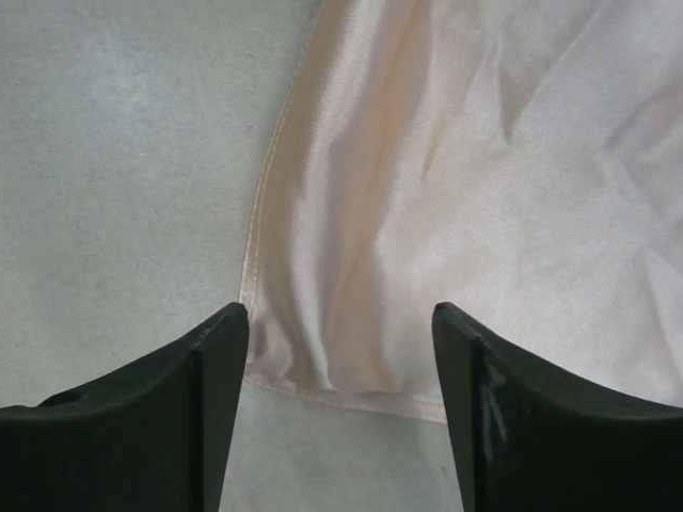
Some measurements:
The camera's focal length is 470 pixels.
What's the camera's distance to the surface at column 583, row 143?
6.6 inches from the camera.
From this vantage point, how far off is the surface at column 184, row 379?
I'd estimate 3.5 inches.
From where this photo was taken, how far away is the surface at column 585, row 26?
Roughly 6.5 inches from the viewpoint.
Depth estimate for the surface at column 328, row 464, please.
I'd say 7.1 inches.
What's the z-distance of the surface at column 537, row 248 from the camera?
Close to 6.7 inches.
